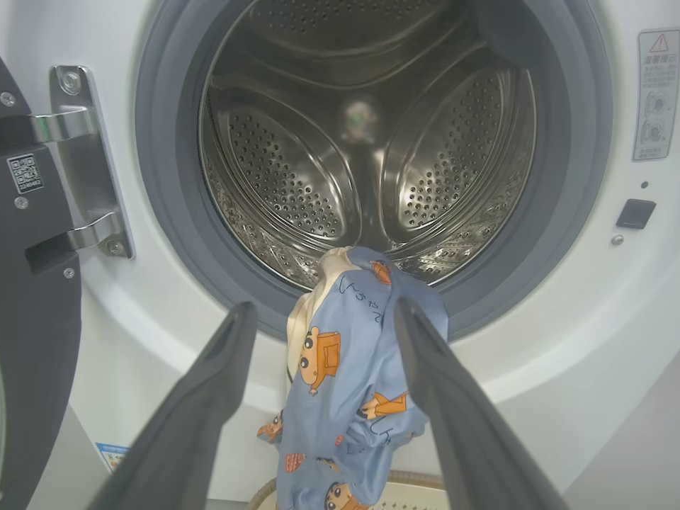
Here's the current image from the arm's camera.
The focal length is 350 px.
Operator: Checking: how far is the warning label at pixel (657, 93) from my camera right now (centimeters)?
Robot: 21.8
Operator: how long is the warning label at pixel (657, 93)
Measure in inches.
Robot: 3.3
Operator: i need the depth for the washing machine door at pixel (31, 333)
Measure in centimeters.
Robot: 22.5
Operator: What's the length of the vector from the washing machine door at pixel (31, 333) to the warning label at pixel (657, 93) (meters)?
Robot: 0.443
